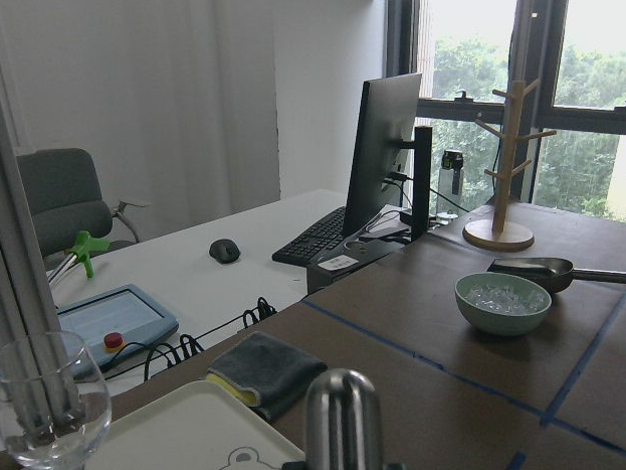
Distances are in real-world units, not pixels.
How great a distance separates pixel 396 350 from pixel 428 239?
452 millimetres

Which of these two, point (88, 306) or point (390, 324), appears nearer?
point (390, 324)

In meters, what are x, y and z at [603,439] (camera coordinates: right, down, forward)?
(0.318, 0.223, 0.507)

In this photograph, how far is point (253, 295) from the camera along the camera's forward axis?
3.409ft

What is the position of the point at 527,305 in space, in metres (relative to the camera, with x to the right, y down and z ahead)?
(0.325, 0.107, 0.710)

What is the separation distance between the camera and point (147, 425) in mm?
532

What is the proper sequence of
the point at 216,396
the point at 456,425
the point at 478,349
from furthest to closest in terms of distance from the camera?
the point at 478,349
the point at 216,396
the point at 456,425

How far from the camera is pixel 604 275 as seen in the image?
784 mm

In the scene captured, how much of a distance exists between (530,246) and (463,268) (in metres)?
0.213

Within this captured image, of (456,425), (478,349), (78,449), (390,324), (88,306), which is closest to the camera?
(78,449)

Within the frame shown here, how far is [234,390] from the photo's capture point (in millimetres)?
569

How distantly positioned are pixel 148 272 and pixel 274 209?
56.3 centimetres

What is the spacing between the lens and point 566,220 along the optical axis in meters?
1.162

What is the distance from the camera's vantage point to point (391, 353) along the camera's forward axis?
660 mm

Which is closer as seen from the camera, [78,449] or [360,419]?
[360,419]

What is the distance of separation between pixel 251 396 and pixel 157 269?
0.700m

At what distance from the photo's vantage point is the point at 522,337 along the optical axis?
0.692m

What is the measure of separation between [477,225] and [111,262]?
3.022ft

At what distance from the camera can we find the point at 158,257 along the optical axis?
123.9cm

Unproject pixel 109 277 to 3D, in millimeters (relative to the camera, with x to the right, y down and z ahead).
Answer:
(-490, 102, 1122)

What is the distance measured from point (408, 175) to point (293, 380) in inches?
32.50

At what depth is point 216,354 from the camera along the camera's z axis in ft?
2.159

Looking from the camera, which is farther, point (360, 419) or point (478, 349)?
point (478, 349)
